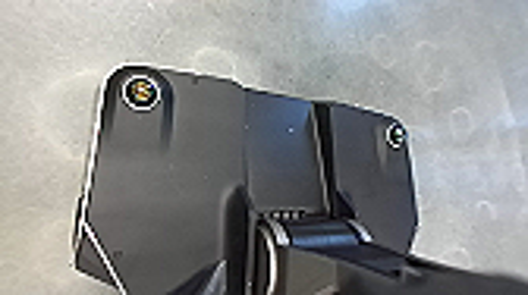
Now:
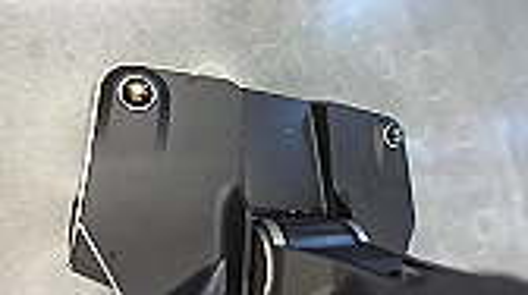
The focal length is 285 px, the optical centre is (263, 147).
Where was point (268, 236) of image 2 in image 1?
[271, 236]
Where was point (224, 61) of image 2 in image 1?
[227, 58]
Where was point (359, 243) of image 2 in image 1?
[363, 242]
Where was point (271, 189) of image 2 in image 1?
[274, 189]
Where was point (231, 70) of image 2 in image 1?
[233, 67]
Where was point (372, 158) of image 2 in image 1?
[375, 158]
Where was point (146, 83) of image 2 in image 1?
[149, 83]
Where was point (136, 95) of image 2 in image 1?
[140, 95]
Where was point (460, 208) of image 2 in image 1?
[462, 206]
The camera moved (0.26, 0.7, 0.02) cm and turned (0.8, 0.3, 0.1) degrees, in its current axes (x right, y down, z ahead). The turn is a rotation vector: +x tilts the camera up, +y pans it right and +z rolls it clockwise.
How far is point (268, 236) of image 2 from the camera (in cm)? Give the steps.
In image 1: (271, 236)
Lens distortion: small
Without the rotation = (271, 236) rotated by (-0.8, -0.3, -0.1) degrees = (270, 240)
Parallax in y = 240 - 236 = 4 px, too small to triangulate
Depth by eye ≈ 39.6 cm
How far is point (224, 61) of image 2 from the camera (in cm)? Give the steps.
In image 1: (227, 58)
Lens distortion: small
Without the rotation = (227, 58) rotated by (-0.8, -0.3, -0.1) degrees = (225, 62)
Parallax in x = 225 - 224 = 1 px, too small to triangulate
Depth by eye ≈ 83.9 cm
